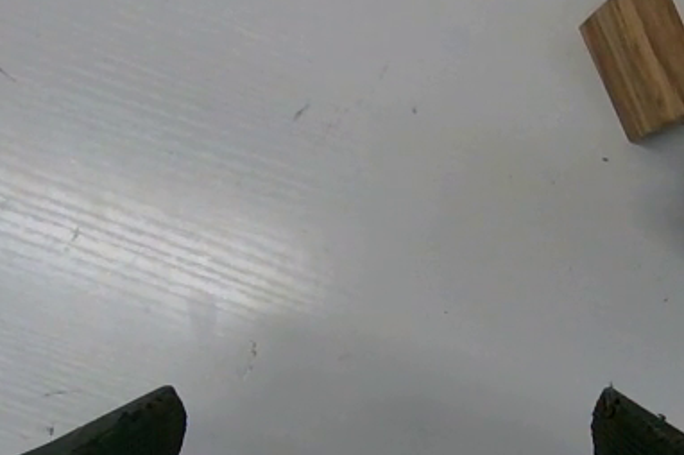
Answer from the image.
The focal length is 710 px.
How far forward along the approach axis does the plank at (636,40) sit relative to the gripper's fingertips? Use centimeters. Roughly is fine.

about 20 cm

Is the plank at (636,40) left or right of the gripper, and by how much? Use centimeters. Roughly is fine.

right: 10 cm

